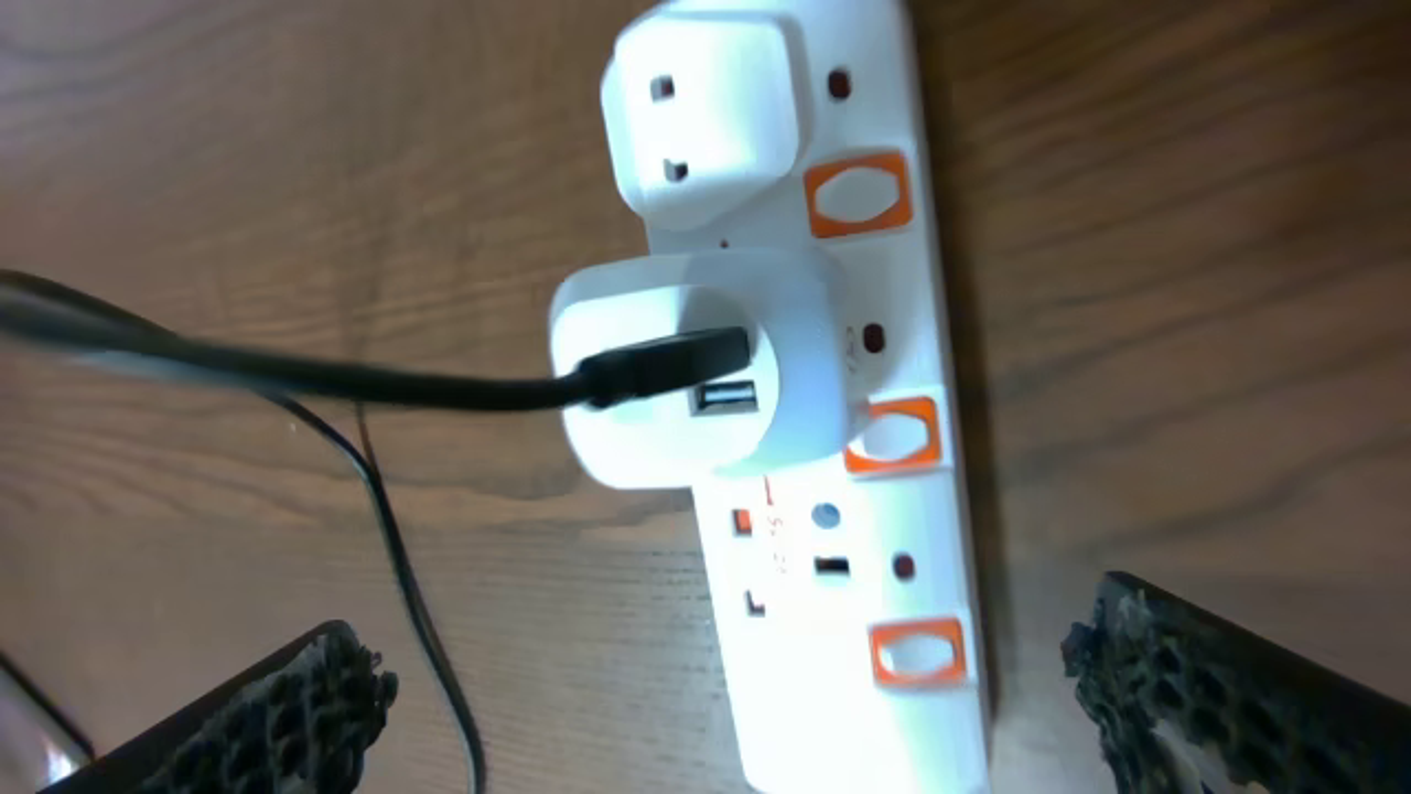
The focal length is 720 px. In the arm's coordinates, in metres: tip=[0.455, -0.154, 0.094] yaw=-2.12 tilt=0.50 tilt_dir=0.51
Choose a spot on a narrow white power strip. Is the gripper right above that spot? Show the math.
Narrow white power strip: at (834, 537)
Going straight down, the gripper lands at: (852, 484)
Gap right in the image ≈ -0.004 m
Gap up in the image ≈ -0.014 m
Image right, in the arm's axes = (cos(yaw), sin(yaw)) = (cos(-2.12), sin(-2.12)) = (-0.522, -0.853)
Image up, in the arm's axes = (-sin(yaw), cos(yaw)) = (0.853, -0.522)
Move = gap right × image right + gap up × image up = -0.004 × (-0.522, -0.853) + (-0.014) × (0.853, -0.522) = (-0.010, 0.011) m
Goal = tip + move = (0.455, -0.154) + (-0.010, 0.011) = (0.445, -0.143) m
Distance to move = √((-0.010)² + 0.011²) = 0.015 m
Lined up (within 0.02 m)? 0.015 < 0.02, so yes
